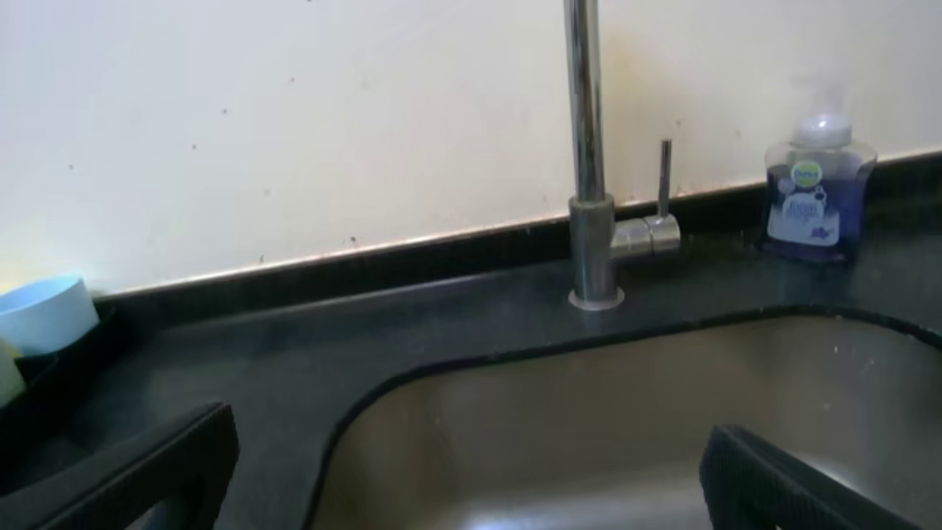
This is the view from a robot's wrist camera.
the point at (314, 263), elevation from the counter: 2 in
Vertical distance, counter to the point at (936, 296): 0 in
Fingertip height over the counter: 7 in
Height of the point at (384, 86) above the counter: 8 in
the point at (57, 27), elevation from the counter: 11 in
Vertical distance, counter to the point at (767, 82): 6 in
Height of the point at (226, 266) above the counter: 2 in
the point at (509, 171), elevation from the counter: 4 in
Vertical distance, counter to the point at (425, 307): 0 in
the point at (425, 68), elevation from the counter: 8 in
